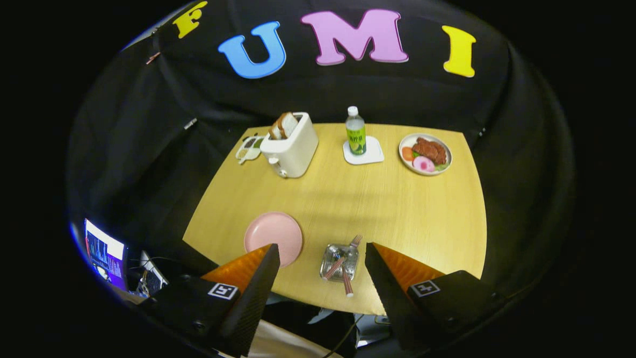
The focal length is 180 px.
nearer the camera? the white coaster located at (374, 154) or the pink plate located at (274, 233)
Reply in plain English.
The pink plate, I think.
